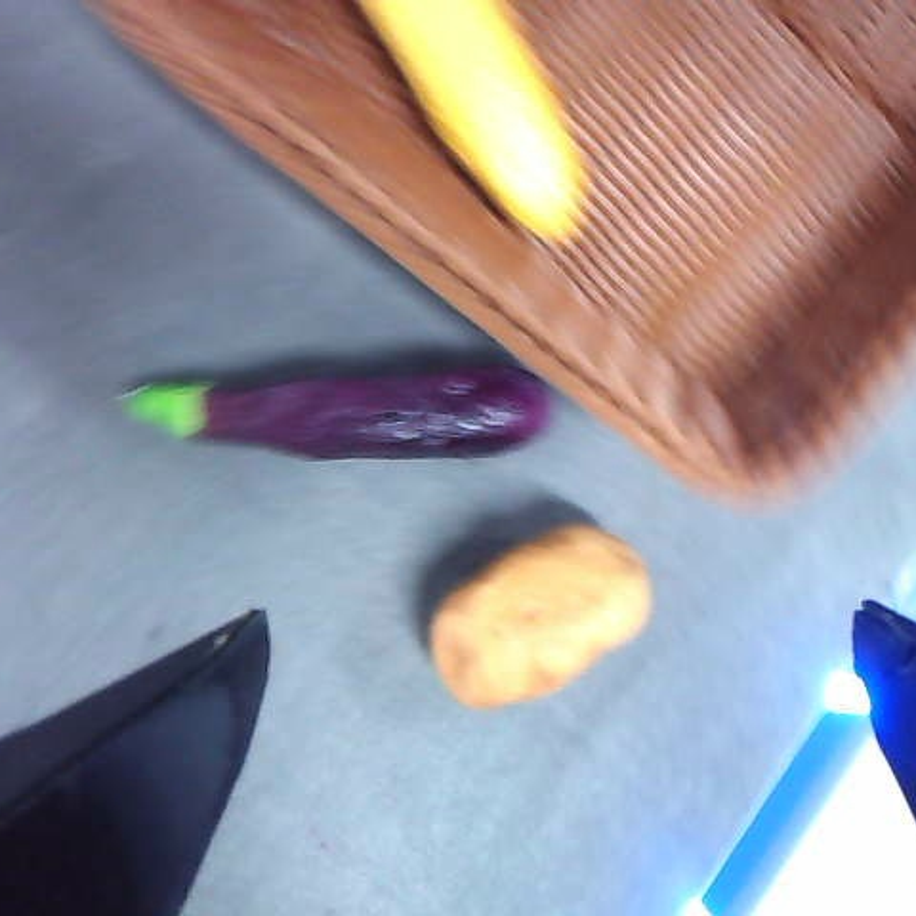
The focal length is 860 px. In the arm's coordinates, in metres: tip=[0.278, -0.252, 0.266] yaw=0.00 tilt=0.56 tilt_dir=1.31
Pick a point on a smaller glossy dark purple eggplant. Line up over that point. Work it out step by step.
Smaller glossy dark purple eggplant: at (470, 411)
Spot straight below the gripper: (481, 628)
Gap right in the picture ≈ -0.004 m
Gap up in the picture ≈ 0.088 m
Picture right, in the arm's axes = (cos(yaw), sin(yaw)) = (cos(0.00), sin(0.00)) = (1.000, 0.000)
Picture up, in the arm's axes = (-sin(yaw), cos(yaw)) = (0.000, 1.000)
Move = gap right × picture right + gap up × picture up = -0.004 × (1.000, 0.000) + 0.088 × (0.000, 1.000) = (-0.004, 0.088) m
New position = tip + move = (0.278, -0.252) + (-0.004, 0.088) = (0.274, -0.164) m
Distance to move = √((-0.004)² + 0.088²) = 0.088 m
Lined up already (within 0.02 m)? 0.088 ≥ 0.02, so no
